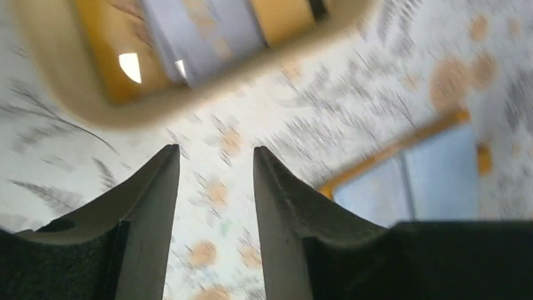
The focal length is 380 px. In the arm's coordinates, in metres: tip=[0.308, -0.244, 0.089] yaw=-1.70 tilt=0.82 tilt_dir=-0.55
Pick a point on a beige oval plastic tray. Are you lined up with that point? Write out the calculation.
Beige oval plastic tray: at (52, 33)
Spot straight below the gripper: (161, 117)
Offset right in the image ≈ -0.057 m
Offset up in the image ≈ 0.047 m
Image right, in the arm's axes = (cos(yaw), sin(yaw)) = (cos(-1.70), sin(-1.70)) = (-0.129, -0.992)
Image up, in the arm's axes = (-sin(yaw), cos(yaw)) = (0.992, -0.129)
Move = offset right × image right + offset up × image up = -0.057 × (-0.129, -0.992) + 0.047 × (0.992, -0.129) = (0.054, 0.050) m
New position = tip + move = (0.308, -0.244) + (0.054, 0.050) = (0.362, -0.194) m
Distance to move = √(0.054² + 0.050²) = 0.074 m
Lined up (within 0.02 m)? 0.074 ≥ 0.02, so no
